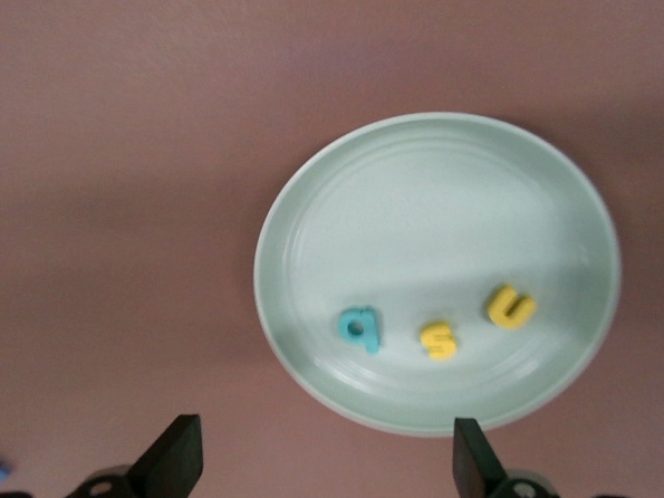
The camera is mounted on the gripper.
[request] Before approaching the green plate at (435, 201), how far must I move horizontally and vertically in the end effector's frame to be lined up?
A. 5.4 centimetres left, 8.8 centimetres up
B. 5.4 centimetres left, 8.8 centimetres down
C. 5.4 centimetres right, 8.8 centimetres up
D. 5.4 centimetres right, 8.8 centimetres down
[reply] C
